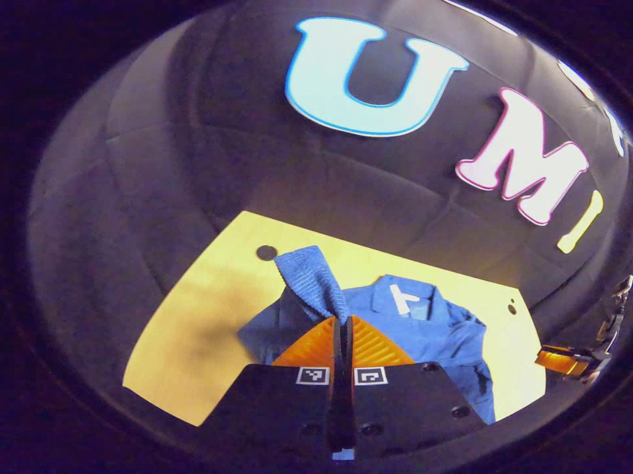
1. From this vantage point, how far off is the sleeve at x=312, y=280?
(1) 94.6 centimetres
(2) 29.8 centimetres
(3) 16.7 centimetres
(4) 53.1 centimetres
3
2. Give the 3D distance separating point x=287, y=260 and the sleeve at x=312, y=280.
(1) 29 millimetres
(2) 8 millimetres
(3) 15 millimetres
1
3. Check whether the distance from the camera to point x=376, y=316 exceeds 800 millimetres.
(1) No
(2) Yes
1
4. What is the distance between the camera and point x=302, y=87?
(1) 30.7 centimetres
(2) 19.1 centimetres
1
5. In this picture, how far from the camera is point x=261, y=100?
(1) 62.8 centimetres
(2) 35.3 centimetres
2
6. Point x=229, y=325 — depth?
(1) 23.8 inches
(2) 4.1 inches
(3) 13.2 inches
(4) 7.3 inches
3
